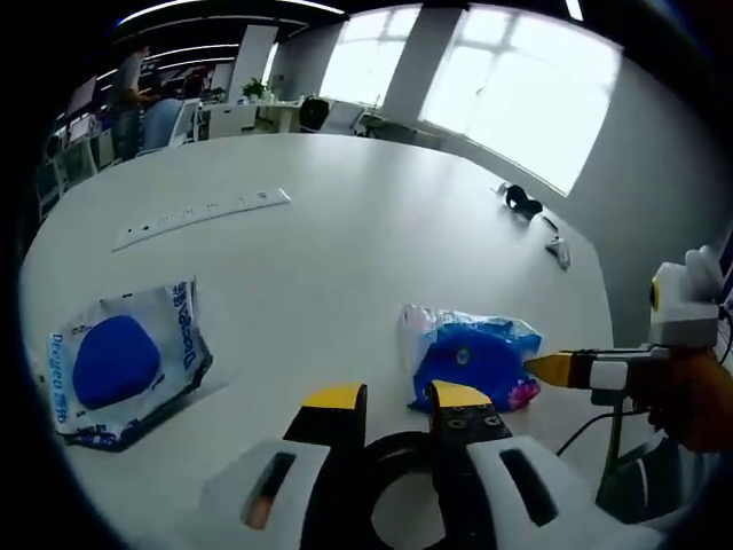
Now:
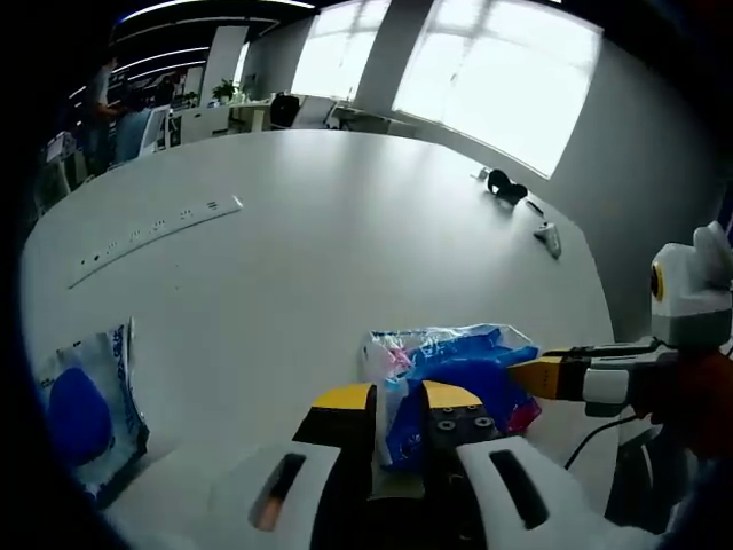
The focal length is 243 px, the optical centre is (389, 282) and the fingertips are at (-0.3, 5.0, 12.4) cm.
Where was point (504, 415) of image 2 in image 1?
[507, 388]
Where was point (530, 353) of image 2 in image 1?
[535, 339]
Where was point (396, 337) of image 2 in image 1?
[429, 312]
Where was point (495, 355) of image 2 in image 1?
[506, 337]
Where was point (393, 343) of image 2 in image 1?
[427, 314]
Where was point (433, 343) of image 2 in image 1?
[457, 322]
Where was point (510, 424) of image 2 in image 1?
[512, 397]
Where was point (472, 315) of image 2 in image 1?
[489, 309]
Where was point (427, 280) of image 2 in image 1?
[450, 276]
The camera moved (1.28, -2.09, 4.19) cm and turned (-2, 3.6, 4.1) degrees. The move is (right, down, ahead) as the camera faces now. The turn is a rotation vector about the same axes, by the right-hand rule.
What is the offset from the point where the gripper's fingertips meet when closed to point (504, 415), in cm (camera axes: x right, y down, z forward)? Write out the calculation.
In image 1: (507, 388)
Lens distortion: too large to triangulate
Depth ≈ 14.9 cm
Right of the camera ≈ 8.7 cm
Down from the camera ≈ 10.1 cm
From the fingertips = (right, down, depth) − fingertips = (8.7, 10.1, 14.9) − (-0.3, 5.0, 12.4) = (9.0, 5.1, 2.5) cm
Would closing now pinch that exact spot? no
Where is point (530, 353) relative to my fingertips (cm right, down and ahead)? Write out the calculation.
In image 1: (535, 339)
Lens distortion: too large to triangulate
Depth ≈ 16.4 cm
Right of the camera ≈ 11.3 cm
Down from the camera ≈ 5.7 cm
From the fingertips = (right, down, depth) − fingertips = (11.3, 5.7, 16.4) − (-0.3, 5.0, 12.4) = (11.6, 0.7, 4.0) cm
Would closing now pinch that exact spot? no
